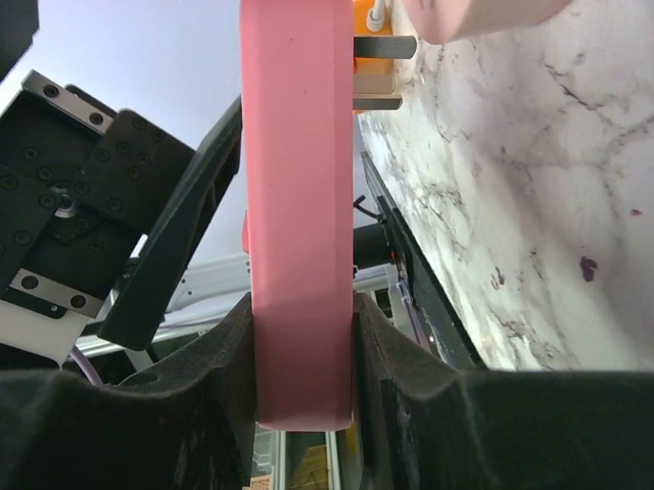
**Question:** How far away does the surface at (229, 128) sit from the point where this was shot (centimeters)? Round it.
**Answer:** 15 cm

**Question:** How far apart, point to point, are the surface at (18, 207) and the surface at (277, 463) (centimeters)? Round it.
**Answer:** 258 cm

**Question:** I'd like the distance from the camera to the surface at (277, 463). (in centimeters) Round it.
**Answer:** 238 cm

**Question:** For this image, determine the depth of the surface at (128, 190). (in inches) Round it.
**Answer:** 8 in

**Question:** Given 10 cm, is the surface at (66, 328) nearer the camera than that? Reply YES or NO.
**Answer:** NO

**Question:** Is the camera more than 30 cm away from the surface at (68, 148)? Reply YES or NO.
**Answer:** NO

